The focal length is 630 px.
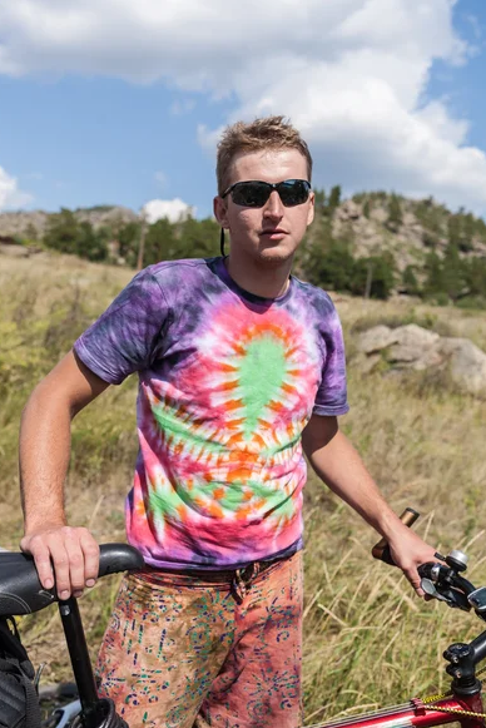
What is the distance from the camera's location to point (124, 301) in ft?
5.26

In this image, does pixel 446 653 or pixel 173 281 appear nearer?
pixel 446 653

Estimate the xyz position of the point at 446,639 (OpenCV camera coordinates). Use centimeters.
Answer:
(94, 127, 290)

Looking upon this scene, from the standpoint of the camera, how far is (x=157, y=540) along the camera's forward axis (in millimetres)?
1645

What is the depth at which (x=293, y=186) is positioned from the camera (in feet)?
5.65

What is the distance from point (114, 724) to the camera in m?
1.30

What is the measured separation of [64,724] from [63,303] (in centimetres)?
700

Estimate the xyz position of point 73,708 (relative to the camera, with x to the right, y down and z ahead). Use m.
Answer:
(-0.57, 1.15, 2.10)

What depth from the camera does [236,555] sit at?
5.43ft

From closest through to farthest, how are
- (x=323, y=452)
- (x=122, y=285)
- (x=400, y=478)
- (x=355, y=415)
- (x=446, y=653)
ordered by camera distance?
(x=446, y=653), (x=323, y=452), (x=400, y=478), (x=355, y=415), (x=122, y=285)

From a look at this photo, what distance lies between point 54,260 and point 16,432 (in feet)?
52.8

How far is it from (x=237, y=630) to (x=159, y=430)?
0.60 meters

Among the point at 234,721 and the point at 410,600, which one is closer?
the point at 234,721

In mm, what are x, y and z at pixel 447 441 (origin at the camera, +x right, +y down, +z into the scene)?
(2245, 851, 6894)

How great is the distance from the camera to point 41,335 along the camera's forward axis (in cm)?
680

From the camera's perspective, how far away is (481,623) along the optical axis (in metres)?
3.05

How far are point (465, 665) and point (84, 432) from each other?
3858 millimetres

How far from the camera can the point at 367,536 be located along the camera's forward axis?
13.3 feet

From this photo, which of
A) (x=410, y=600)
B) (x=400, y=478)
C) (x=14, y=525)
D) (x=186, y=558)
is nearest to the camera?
(x=186, y=558)

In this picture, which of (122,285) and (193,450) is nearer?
(193,450)

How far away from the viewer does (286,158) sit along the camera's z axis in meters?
1.71

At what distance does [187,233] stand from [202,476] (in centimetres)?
5343

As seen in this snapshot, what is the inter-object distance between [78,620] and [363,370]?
8.68 meters
